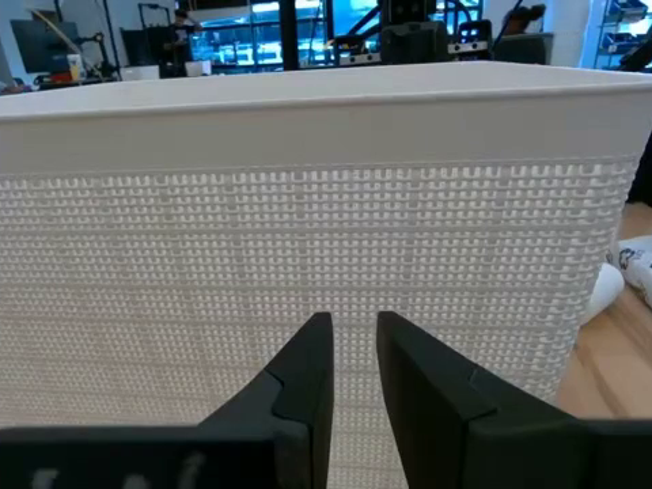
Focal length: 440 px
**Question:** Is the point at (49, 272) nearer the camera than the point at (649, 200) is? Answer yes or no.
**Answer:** yes

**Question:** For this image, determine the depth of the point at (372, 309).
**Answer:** about 7.5 inches

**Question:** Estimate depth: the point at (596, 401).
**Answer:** about 12.6 inches

